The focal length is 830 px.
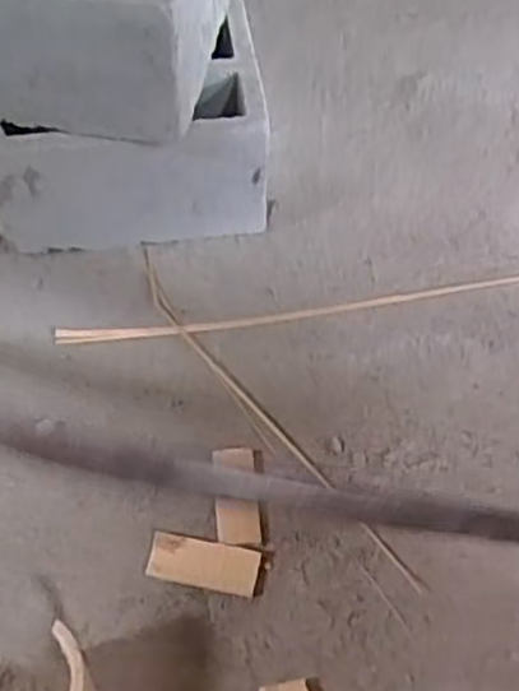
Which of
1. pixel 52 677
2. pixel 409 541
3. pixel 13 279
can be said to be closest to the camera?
pixel 52 677

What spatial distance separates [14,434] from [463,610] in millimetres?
300

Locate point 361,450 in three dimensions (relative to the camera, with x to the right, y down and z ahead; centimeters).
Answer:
(6.5, 6.8, 53.2)

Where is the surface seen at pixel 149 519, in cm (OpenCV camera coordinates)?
(-6.7, 10.7, 50.3)

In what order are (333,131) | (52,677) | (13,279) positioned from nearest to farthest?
(52,677), (13,279), (333,131)

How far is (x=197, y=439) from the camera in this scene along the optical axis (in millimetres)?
536

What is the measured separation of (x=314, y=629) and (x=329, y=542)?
0.176 ft

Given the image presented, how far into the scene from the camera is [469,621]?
0.469 metres

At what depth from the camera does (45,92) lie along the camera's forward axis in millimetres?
534

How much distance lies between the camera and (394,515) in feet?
1.666

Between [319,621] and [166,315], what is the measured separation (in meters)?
0.242

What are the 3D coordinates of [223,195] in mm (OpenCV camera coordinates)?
(-26, -108, 613)

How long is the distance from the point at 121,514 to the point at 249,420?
103 mm

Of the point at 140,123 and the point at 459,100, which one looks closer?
the point at 140,123

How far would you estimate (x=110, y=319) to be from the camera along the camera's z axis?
0.593 meters

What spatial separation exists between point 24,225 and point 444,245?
12.27 inches

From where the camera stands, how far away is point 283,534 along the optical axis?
0.503 metres

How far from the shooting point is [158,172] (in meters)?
0.585

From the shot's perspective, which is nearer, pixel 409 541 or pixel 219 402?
pixel 409 541

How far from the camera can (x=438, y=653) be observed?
0.459 meters

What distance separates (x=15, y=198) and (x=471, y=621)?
40.7cm

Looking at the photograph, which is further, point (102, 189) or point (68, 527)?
point (102, 189)

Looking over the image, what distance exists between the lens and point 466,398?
0.555 m
